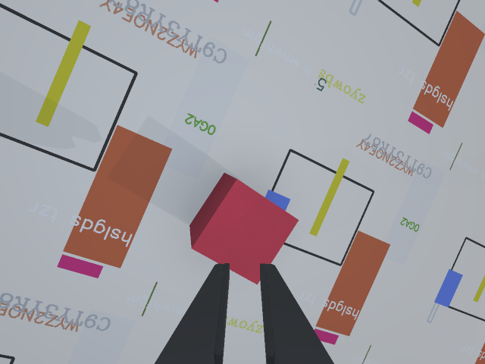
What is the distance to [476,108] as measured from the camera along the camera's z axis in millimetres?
199

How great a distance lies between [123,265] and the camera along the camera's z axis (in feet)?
0.50

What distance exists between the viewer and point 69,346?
0.492 ft

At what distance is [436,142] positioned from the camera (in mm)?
194

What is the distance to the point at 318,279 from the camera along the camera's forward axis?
18.4 cm

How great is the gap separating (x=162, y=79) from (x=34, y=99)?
6.7 cm

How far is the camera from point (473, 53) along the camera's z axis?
0.19 m

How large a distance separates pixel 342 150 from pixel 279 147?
47 mm

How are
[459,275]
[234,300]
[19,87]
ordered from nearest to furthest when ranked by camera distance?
[19,87], [234,300], [459,275]

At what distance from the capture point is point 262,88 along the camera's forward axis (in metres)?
0.16

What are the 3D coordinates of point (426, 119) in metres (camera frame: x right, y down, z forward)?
(0.138, -0.047, 0.190)

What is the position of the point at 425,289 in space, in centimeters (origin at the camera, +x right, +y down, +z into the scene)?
(15.1, 8.9, 20.8)

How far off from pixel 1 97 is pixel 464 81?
0.30 metres

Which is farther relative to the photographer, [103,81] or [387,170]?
[387,170]

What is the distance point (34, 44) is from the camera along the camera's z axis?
0.13 meters

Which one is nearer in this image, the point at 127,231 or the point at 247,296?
the point at 127,231

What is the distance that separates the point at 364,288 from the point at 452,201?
102mm
